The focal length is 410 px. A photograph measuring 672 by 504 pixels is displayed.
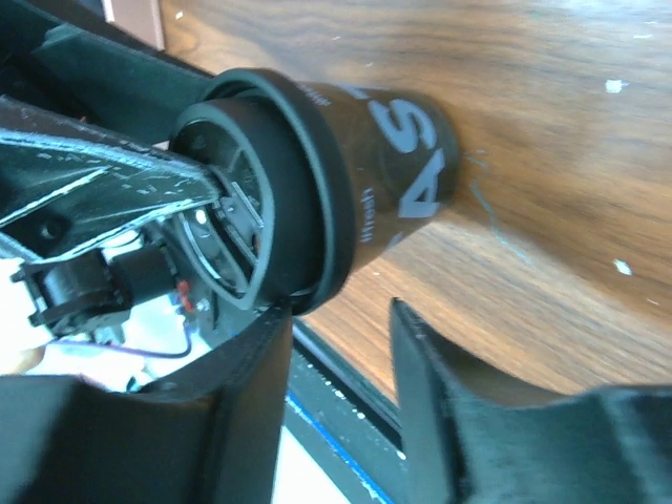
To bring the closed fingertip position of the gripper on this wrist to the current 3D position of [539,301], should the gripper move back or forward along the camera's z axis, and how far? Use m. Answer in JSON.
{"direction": "forward", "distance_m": 0.033}

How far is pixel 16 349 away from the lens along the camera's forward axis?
38.2 cm

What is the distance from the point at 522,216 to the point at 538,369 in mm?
74

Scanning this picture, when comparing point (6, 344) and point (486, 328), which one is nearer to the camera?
point (486, 328)

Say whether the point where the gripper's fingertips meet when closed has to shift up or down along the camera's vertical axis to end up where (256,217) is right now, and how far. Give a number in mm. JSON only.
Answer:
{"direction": "up", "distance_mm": 31}

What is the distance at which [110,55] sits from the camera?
0.146m

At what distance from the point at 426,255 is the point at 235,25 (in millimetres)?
205

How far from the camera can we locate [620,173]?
0.472ft

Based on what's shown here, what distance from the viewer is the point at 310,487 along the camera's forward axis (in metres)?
0.424

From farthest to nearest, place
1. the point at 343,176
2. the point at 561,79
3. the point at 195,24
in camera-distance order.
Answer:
1. the point at 195,24
2. the point at 561,79
3. the point at 343,176

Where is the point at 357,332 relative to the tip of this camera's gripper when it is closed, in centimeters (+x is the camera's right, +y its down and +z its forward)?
(1.1, 3.4, 13.9)

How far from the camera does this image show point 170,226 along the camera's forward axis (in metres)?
0.488

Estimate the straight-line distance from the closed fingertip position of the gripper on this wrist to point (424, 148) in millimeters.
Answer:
71

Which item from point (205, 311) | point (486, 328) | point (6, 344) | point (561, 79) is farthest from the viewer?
point (205, 311)

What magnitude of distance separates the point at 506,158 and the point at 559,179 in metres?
0.023

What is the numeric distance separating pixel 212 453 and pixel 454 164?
15.6cm

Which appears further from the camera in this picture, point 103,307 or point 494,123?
point 103,307

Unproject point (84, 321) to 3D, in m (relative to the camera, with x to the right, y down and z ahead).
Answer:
(-0.254, 0.062, 0.399)

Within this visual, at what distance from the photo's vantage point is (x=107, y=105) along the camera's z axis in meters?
0.167

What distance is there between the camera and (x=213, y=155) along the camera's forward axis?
0.137m

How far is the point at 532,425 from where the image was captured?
0.045 meters

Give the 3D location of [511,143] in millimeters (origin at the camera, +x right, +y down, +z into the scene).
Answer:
(69, -47, 168)

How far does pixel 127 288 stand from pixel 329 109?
1.296 ft

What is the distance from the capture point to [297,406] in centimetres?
38.7

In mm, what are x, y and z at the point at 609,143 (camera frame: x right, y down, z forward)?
(93, -40, 143)

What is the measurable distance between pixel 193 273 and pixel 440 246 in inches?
13.27

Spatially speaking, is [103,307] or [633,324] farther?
[103,307]
